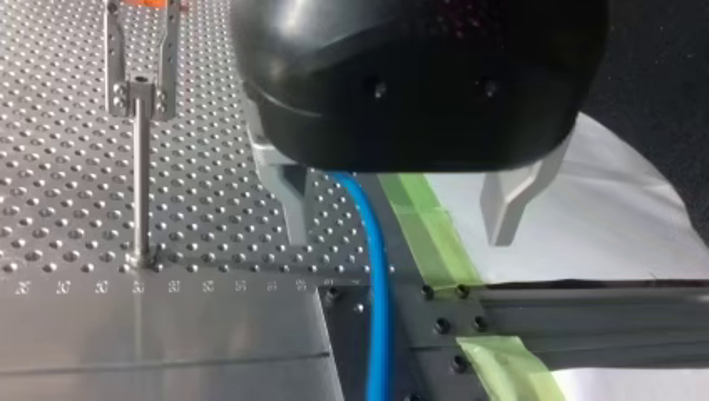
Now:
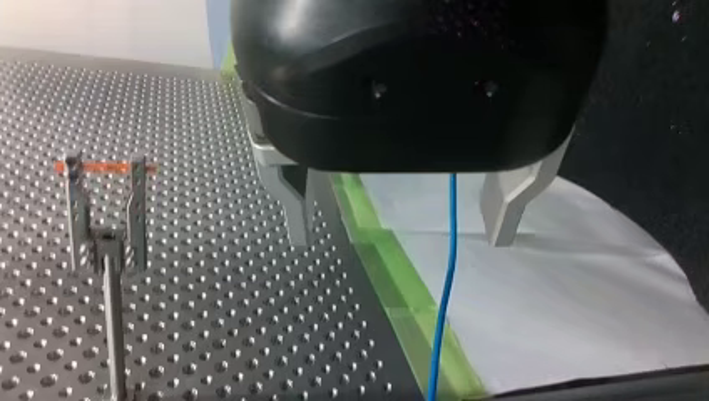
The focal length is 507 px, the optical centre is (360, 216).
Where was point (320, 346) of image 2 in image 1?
[328, 230]
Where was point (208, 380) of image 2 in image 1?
[224, 247]
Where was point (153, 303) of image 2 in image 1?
[171, 179]
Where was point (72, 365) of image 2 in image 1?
[97, 223]
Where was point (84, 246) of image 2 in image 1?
[117, 86]
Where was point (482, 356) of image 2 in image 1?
[481, 252]
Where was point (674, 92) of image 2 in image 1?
[694, 22]
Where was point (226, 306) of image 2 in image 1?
[241, 188]
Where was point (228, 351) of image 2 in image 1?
[243, 226]
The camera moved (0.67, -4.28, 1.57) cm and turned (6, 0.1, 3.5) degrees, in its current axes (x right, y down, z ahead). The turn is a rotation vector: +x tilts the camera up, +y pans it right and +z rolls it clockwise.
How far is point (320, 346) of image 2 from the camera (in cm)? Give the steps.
In image 1: (328, 230)
Lens distortion: small
Corrected for the turn = (328, 230) rotated by (-6, -0.1, -3.5) degrees = (329, 285)
Parallax in y = 285 − 346 = -61 px
Pixels from centre = 285 − 216 = 69 px
Depth = (focal length × move down − pixels from centre × move ahead) ÷ parallax = (507 × (-4.28) − 69 × 1.57) ÷ (-61) = (-2169.96 − 108.33) ÷ (-61) = -2278.29 ÷ (-61) = 37.3 cm
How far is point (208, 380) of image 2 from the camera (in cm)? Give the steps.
In image 1: (224, 247)
Lens distortion: small
Corrected for the turn = (224, 247) rotated by (-6, -0.1, -3.5) degrees = (225, 309)
Parallax in y = 309 − 380 = -71 px
Pixels from centre = 309 − 216 = 93 px
Depth = (focal length × move down − pixels from centre × move ahead) ÷ parallax = (507 × (-4.28) − 93 × 1.57) ÷ (-71) = (-2169.96 − 146.01) ÷ (-71) = -2315.97 ÷ (-71) = 32.6 cm
